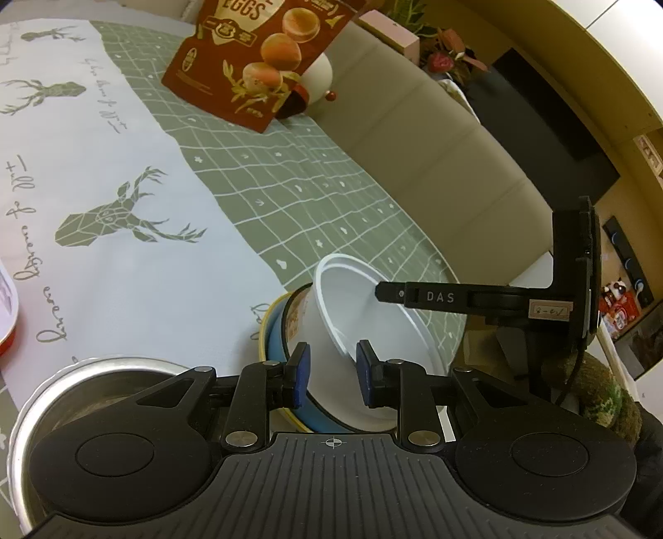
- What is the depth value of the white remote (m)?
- I can't find the white remote in this picture.
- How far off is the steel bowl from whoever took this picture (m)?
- It's about 0.109 m away.
